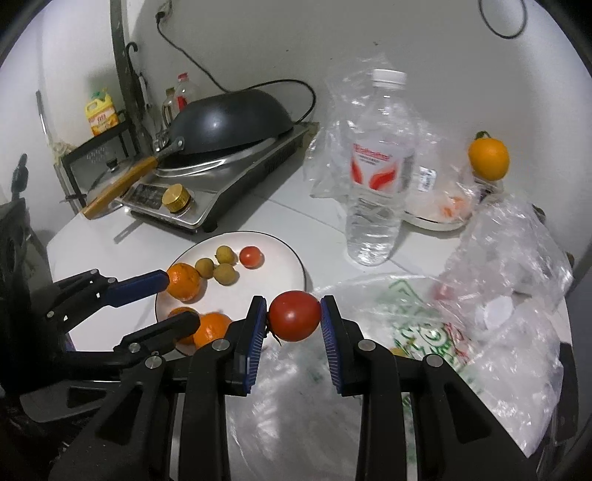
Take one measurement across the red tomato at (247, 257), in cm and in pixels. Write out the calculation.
Actual size: about 3.0 cm
Edge pixels: (239, 257), (263, 257)
Apparent size = 263 - 239 = 24 px
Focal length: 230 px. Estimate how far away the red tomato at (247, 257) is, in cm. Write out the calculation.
Distance from the camera = focal length * actual size / apparent size = 230 * 3.0 / 24 = 28.8 cm
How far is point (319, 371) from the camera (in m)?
0.189
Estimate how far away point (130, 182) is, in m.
0.337
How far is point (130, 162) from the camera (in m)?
0.551
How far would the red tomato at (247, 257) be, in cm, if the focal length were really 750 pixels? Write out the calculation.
Distance from the camera = focal length * actual size / apparent size = 750 * 3.0 / 24 = 93.8 cm
